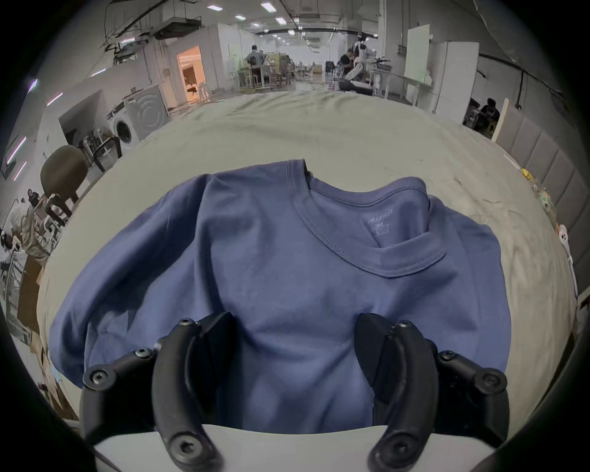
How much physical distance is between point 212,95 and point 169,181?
6.770 meters

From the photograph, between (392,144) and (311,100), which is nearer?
(392,144)

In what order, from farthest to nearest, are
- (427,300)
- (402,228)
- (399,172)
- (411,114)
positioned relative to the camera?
(411,114), (399,172), (402,228), (427,300)

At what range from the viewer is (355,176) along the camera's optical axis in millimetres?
175

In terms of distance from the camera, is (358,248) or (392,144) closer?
(358,248)

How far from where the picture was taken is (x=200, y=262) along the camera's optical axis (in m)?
0.146

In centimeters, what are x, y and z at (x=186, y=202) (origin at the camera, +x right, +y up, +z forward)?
(-11.9, 3.8, 16.6)

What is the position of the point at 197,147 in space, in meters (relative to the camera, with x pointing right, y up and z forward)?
(-0.175, 0.159, 0.255)

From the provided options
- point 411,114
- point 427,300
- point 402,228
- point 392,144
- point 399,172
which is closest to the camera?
point 427,300

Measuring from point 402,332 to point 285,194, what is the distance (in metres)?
0.163

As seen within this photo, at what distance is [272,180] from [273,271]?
103 millimetres

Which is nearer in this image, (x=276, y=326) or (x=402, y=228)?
(x=276, y=326)

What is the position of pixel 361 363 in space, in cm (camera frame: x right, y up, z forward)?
(4.6, -8.8, 9.5)

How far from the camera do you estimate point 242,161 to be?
0.205 m

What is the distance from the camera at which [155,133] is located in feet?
1.418

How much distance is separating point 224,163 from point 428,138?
0.403 meters

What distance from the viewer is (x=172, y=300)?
13.2 cm

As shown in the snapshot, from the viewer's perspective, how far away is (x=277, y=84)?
383.7cm

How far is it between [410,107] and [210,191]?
2.807 feet

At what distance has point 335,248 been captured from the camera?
151 millimetres

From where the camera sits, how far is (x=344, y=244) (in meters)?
0.151

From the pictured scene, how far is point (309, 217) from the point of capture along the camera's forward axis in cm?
16.9

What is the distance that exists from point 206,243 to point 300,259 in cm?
9.2
